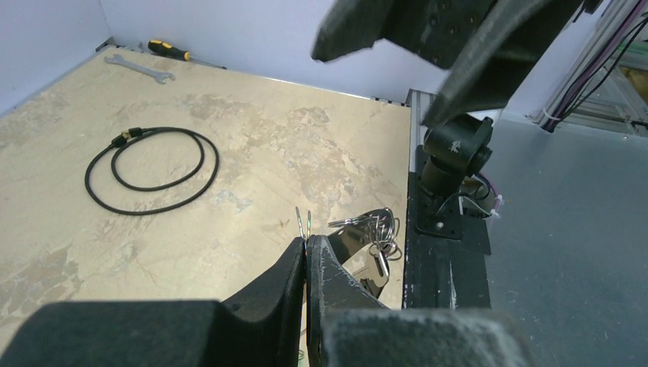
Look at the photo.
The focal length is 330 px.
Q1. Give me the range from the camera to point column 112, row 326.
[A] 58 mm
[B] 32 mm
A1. [B]

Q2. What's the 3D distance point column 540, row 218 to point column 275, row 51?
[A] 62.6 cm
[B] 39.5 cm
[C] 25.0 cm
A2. [A]

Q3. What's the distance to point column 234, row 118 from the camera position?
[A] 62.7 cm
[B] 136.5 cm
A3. [A]

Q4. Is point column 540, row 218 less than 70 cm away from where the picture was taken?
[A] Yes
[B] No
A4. [A]

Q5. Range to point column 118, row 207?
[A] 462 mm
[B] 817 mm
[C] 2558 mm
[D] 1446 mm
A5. [A]

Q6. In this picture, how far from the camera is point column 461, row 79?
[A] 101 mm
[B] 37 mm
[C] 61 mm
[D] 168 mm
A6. [A]

